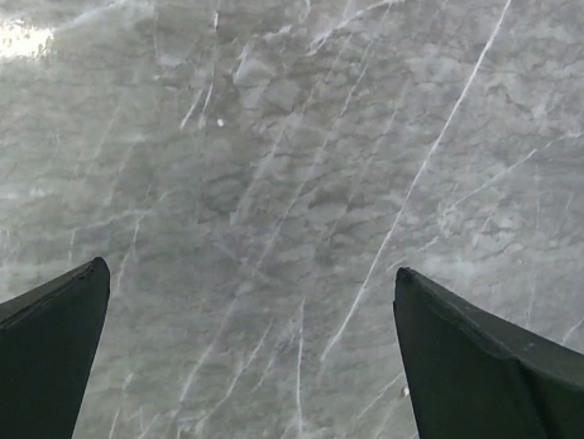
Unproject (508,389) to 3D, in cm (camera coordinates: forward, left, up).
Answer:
(7.9, -3.4, -2.7)

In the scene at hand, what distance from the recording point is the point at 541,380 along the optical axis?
0.07 m

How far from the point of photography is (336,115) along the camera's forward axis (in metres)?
0.31

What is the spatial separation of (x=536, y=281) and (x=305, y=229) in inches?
8.56

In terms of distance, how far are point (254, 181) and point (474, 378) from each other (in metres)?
0.22

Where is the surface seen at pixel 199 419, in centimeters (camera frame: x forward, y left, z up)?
(31.5, 6.0, -12.8)

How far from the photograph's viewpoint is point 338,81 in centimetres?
30.6

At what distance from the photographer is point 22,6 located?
23.2 centimetres

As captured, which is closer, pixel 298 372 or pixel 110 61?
pixel 110 61

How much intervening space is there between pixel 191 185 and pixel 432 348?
0.642 feet

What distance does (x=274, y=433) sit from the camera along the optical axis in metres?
0.34

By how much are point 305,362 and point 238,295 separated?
0.07 meters

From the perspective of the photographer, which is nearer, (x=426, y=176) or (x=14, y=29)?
(x=14, y=29)

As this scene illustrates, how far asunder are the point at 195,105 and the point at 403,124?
0.459ft

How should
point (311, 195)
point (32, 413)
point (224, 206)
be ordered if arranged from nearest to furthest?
point (32, 413) → point (224, 206) → point (311, 195)

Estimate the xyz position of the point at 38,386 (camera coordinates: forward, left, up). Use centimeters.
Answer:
(10.3, 5.4, -3.6)

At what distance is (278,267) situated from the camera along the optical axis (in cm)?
31.5

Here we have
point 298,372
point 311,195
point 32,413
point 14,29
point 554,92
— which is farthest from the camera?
point 554,92

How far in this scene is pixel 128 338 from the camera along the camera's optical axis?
28.6 cm

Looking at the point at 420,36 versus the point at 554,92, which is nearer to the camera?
the point at 420,36

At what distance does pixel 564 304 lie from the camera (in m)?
0.43

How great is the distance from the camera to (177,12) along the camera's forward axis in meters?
0.26

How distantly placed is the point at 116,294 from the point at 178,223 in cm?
5.3
